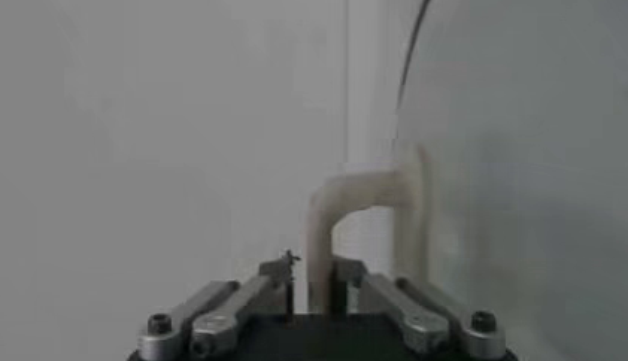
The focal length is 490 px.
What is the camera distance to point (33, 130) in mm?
463

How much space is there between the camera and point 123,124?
484 millimetres

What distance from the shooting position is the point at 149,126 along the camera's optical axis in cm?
49.1

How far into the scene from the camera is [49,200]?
47.7 cm

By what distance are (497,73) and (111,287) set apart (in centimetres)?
43.9

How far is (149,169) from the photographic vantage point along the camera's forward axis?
0.50 metres

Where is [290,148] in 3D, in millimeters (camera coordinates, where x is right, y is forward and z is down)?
(-26, 532, -35)

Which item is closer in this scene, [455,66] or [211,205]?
[455,66]

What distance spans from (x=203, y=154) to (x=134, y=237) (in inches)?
4.46

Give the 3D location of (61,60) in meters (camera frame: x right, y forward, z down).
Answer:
(-0.248, 0.459, -0.118)

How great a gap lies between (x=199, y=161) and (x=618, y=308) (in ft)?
1.35

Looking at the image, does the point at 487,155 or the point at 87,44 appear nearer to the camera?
the point at 487,155

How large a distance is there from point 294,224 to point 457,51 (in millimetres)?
317

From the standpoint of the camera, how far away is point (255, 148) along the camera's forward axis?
1.715 feet

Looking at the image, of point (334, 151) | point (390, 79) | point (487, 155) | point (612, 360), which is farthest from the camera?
point (334, 151)

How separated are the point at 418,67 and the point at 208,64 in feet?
0.81

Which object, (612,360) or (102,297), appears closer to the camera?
(612,360)

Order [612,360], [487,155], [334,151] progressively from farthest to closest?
1. [334,151]
2. [487,155]
3. [612,360]

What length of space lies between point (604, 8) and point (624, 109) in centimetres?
3.5

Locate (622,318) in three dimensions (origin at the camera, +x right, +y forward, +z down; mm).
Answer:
(99, 166, 44)

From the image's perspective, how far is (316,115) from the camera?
53.4cm

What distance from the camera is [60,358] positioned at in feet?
1.66

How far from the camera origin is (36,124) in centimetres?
46.3
